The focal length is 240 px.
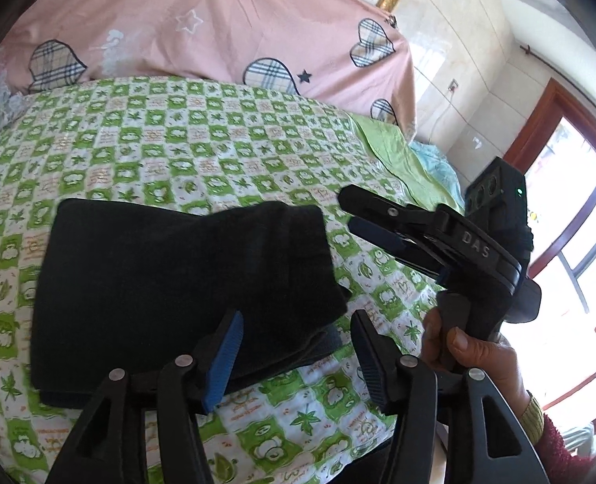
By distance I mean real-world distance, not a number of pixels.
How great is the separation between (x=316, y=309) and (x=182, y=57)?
1.835 feet

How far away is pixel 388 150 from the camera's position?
698mm

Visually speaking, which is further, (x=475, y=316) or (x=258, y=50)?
(x=258, y=50)

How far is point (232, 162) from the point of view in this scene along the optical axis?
14.39 inches

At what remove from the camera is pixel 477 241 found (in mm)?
107

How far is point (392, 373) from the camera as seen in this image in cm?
6.9

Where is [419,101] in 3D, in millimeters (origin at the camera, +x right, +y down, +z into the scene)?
(697, -817, 1092)

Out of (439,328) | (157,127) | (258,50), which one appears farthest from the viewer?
(258,50)

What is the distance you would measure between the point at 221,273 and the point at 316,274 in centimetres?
6.1

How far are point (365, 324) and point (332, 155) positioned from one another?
0.457 m

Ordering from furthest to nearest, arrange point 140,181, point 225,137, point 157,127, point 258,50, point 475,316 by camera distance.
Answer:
point 258,50
point 225,137
point 157,127
point 140,181
point 475,316

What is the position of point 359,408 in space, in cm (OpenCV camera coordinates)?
(6.0, 15.9, 18.6)

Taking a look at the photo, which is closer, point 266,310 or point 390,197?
point 266,310

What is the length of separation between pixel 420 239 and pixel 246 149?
359 mm

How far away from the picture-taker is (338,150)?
0.528m

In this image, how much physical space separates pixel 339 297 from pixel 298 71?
648 millimetres

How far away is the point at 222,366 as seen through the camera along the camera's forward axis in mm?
80

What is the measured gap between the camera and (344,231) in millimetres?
332

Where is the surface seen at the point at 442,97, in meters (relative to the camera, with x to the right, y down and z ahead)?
(0.918, -0.926, 1.134)

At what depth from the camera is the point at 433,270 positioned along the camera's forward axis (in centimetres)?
19.5

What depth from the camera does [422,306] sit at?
290 mm

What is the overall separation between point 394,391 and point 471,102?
2.077 metres

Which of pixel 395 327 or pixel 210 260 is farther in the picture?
pixel 395 327
